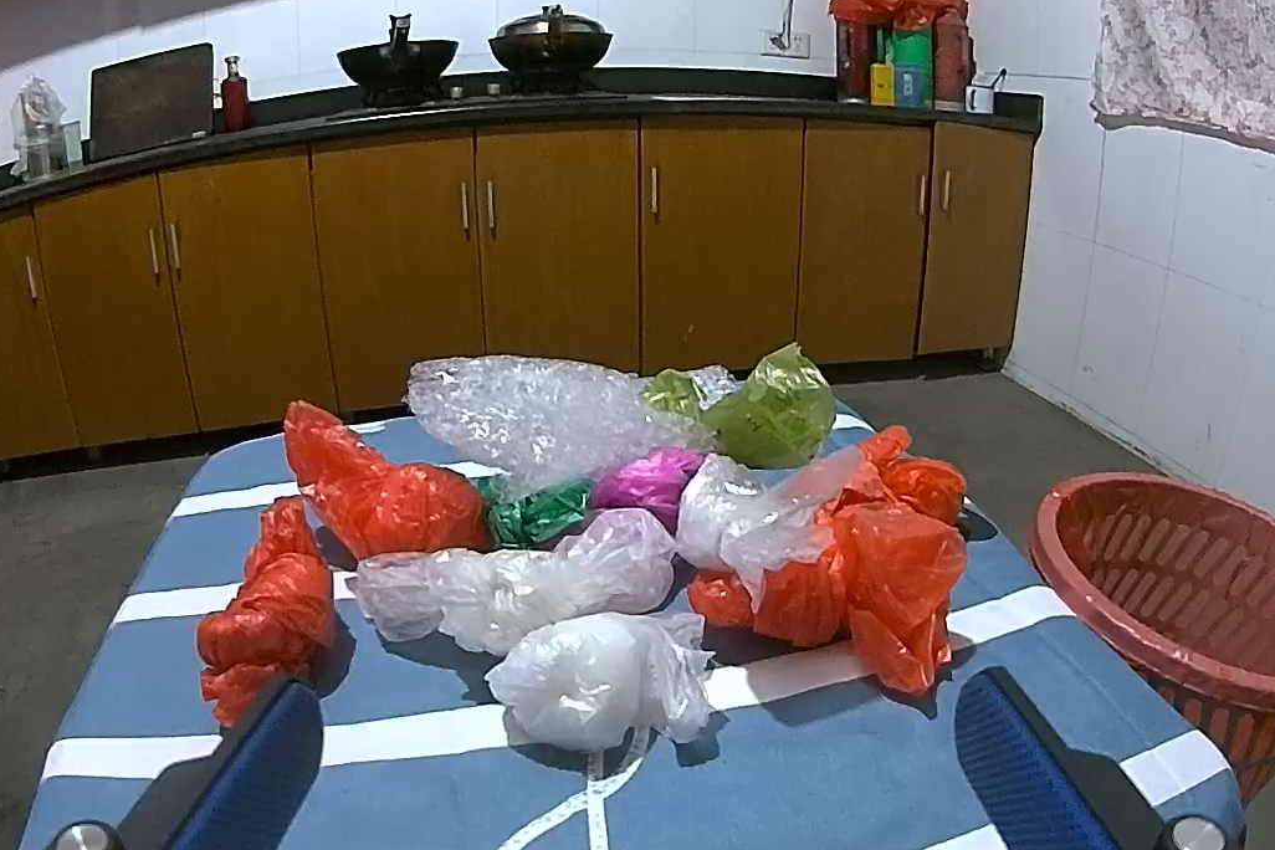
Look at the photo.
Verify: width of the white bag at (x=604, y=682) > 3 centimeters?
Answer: Yes
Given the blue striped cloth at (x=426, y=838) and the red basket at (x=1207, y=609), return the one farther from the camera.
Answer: The red basket
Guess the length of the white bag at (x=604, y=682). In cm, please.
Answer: 9.0 centimeters
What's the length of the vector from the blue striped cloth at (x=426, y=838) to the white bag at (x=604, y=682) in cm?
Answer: 9.7 centimeters
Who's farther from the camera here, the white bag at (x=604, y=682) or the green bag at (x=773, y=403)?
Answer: The green bag
